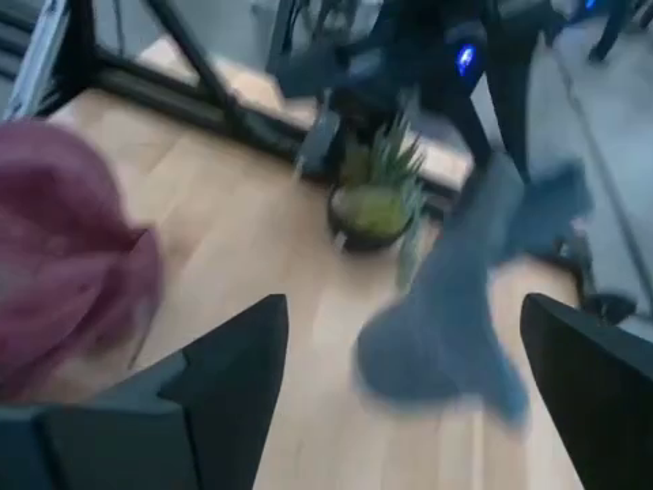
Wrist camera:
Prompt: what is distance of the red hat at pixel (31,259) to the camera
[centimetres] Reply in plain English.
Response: The red hat at pixel (31,259) appears at a camera distance of 34.5 centimetres.

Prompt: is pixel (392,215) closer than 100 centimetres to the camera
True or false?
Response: True

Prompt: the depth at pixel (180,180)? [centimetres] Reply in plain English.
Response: The camera is separated from pixel (180,180) by 53.3 centimetres.

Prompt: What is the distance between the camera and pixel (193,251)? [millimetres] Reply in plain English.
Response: The distance from the camera to pixel (193,251) is 472 millimetres.

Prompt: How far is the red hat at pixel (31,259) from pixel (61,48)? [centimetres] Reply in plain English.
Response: A straight line from the red hat at pixel (31,259) to pixel (61,48) would be 32.6 centimetres long.

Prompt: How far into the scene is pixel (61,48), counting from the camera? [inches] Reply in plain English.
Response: The distance between the lens and pixel (61,48) is 21.3 inches.

